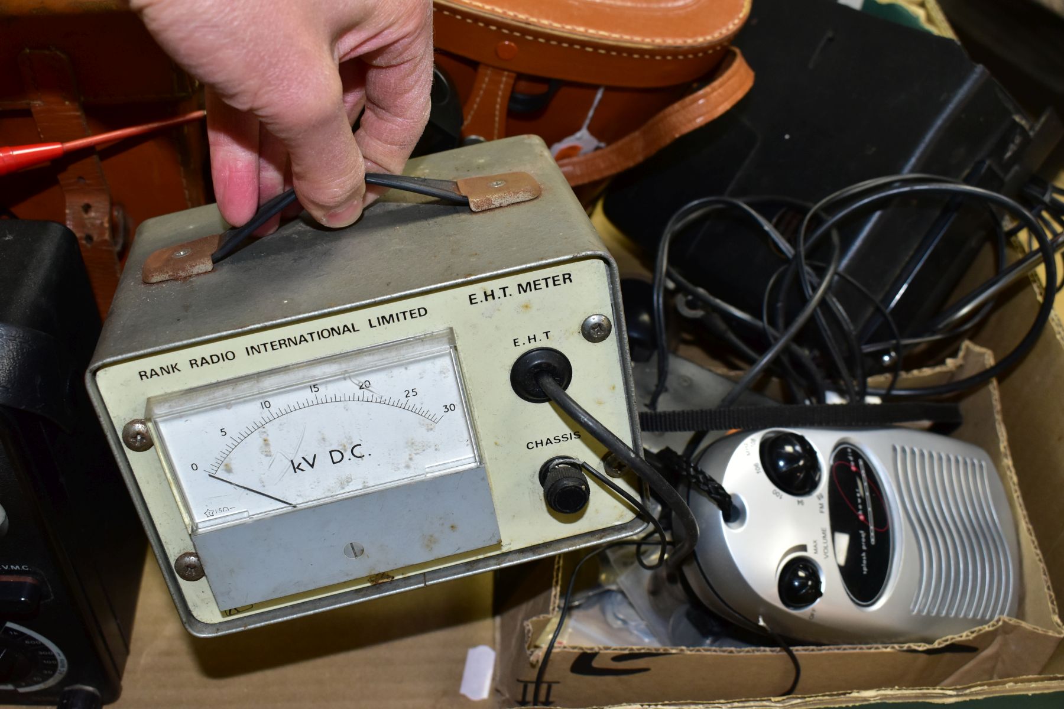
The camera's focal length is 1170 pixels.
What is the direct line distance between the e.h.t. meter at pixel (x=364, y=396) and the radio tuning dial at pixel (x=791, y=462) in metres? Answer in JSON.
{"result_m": 0.195}
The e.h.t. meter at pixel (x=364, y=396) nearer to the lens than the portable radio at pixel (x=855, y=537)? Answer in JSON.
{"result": true}
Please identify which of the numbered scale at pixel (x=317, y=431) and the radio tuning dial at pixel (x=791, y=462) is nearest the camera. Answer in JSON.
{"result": "numbered scale"}
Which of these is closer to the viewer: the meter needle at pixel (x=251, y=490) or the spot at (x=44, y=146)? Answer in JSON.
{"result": "meter needle at pixel (x=251, y=490)"}
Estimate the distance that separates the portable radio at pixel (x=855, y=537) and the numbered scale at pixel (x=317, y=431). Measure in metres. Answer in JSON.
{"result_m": 0.241}
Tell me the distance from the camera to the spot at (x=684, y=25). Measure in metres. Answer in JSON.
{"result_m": 0.544}
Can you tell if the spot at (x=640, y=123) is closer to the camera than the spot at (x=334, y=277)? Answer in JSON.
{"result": false}
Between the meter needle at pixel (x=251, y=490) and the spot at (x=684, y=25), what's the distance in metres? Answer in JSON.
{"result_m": 0.295}
